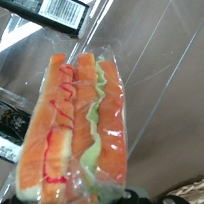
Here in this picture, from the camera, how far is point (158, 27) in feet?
1.100

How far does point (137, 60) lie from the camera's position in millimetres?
344

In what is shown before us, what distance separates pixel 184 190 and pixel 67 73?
28.4cm

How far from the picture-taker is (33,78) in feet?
1.128

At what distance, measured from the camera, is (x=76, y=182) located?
0.102m

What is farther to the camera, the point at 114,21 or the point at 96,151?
the point at 114,21

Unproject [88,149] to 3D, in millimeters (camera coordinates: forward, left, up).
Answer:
(111, 6, -21)

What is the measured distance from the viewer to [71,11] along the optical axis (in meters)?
0.195

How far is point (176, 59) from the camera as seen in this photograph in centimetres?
34.5

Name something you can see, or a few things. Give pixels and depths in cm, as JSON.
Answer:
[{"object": "sandwich", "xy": [74, 133], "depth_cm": 11.9}]

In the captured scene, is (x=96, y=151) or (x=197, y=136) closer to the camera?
(x=96, y=151)

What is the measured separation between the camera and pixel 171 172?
0.377 meters

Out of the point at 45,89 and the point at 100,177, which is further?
the point at 45,89

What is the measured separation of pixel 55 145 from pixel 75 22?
0.119 metres

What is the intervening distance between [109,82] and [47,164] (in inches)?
2.61

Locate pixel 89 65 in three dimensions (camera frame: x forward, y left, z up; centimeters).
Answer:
(16.7, 0.9, 2.5)

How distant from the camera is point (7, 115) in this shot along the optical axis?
9.23 inches
